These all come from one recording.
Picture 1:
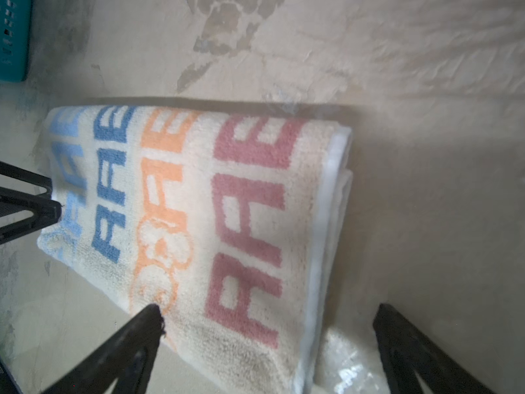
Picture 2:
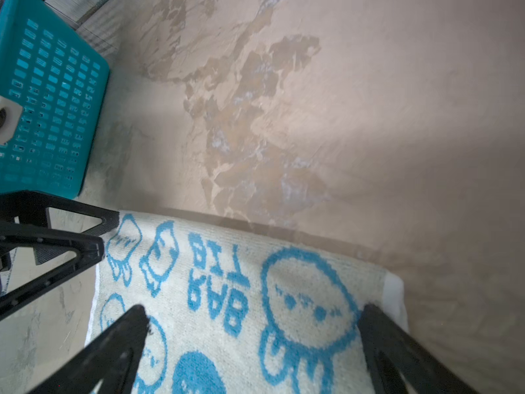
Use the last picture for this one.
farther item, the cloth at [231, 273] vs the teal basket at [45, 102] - The teal basket
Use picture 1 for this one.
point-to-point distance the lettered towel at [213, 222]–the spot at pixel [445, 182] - 10.8 cm
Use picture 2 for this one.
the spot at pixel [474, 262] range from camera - 8.7 cm
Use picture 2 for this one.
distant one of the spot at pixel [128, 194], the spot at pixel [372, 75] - The spot at pixel [128, 194]
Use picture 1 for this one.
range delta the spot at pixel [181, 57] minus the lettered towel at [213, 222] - 3.8 cm
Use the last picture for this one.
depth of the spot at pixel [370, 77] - 11.8 cm
